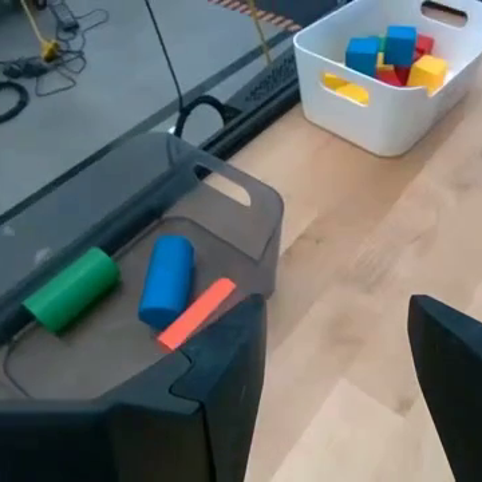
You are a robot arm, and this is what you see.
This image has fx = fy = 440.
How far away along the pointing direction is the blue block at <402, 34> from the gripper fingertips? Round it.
39 cm

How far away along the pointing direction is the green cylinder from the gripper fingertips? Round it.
17 cm

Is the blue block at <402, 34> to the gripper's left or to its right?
Right

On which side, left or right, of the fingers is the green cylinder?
Left

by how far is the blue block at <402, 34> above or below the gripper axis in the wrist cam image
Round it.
Up 11 cm

